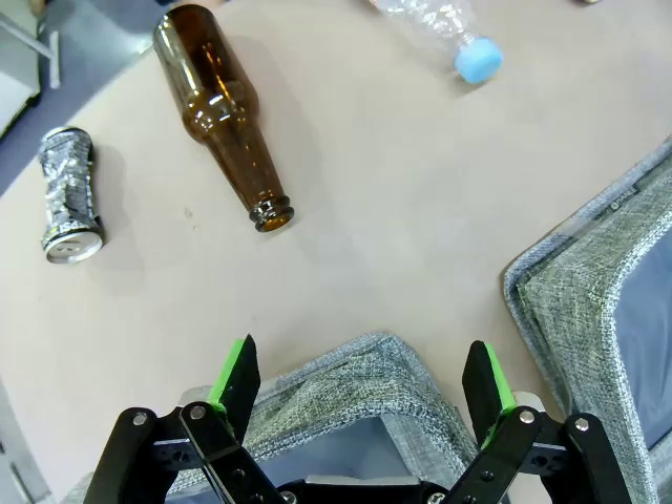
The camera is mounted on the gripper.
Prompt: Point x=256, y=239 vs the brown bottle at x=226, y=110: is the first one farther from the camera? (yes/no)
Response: yes

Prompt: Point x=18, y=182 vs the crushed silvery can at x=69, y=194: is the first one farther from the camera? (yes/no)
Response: yes

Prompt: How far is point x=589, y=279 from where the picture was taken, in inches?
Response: The depth is 5.3 in.

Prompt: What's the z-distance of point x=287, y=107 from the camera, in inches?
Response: I'd estimate 10.3 in.

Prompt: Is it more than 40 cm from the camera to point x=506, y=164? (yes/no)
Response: no

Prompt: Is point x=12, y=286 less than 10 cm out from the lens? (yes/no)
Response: no

